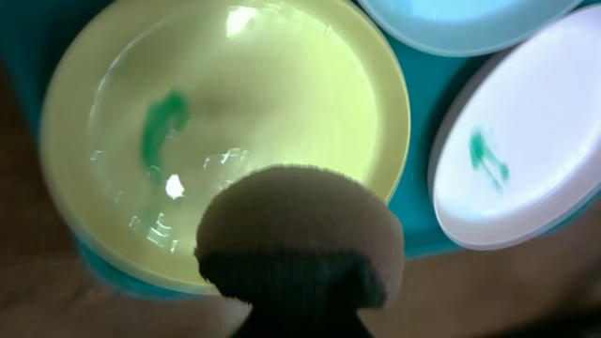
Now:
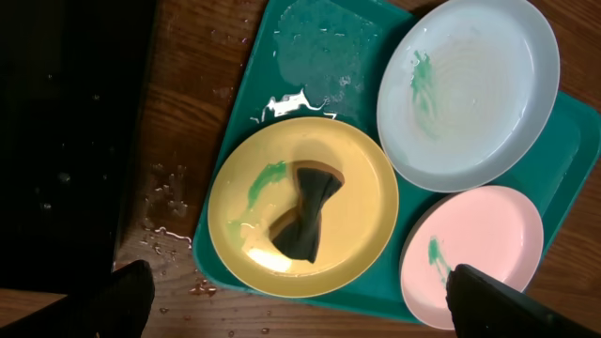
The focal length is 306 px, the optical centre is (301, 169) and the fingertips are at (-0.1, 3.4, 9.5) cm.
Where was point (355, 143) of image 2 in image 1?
[302, 7]
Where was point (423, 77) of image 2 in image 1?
out of view
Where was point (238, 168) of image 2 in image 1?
[99, 125]
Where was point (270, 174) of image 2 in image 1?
[163, 120]
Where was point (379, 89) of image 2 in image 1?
out of view
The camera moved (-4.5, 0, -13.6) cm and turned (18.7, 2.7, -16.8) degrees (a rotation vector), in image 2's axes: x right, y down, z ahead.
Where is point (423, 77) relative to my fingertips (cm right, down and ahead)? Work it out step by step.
Match in image 1: out of view, so can't triangulate
Depth by eye ≈ 29.0 cm
Right of the camera = (x - centre x) * depth / focal length = (423 - 301) * 29.0 / 306 = 11.6 cm
Down from the camera = (y - centre y) * depth / focal length = (77 - 169) * 29.0 / 306 = -8.7 cm
From the fingertips = (right, down, depth) - fingertips = (11.6, -8.7, 29.0) - (-0.1, 3.4, 9.5) = (11.7, -12.1, 19.5) cm
If I closed now, would that point be between the fingertips? no
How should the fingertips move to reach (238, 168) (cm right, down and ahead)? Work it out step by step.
Match in image 1: (99, 125)
Lens distortion: small
With the camera's turn undone = (99, 125) rotated by (-18.7, -2.7, 16.8) degrees = (90, 165)
Parallax in x = 90 - 238 = -148 px
Pixels from centre = 90 - 301 = -211 px
Depth = (focal length * move right - pixels from centre * move ahead) / parallax = (306 * (-4.5) - (-211) * (-13.6)) / (-148) = (-1377 - 2869.6) / (-148) = -4246.6 / (-148) = 28.7 cm
Right of the camera = (x - centre x) * depth / focal length = (238 - 301) * 28.7 / 306 = -5.9 cm
Down from the camera = (y - centre y) * depth / focal length = (168 - 169) * 28.7 / 306 = -0.1 cm
From the fingertips = (right, down, depth) - fingertips = (-5.9, -0.1, 28.7) - (-0.1, 3.4, 9.5) = (-5.8, -3.5, 19.2) cm
If I closed now, would that point be between the fingertips? no
